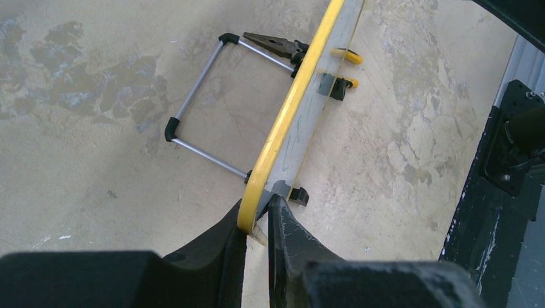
Operator: Figure out whether pixel column 44, row 227 or pixel column 376, row 153 is nearer the camera.
Robot: Pixel column 44, row 227
Operator: Which is closer to the camera if you compare pixel column 303, row 221 and pixel column 321, row 276?
Robot: Pixel column 321, row 276
Operator: Depth of pixel column 166, row 149 from the viewer?
Robot: 0.294 m
Operator: Tell me the distance from the camera to pixel column 90, row 125.
Robot: 0.279 m
Operator: What's the range from the camera to pixel column 97, row 143?
Robot: 0.277 m
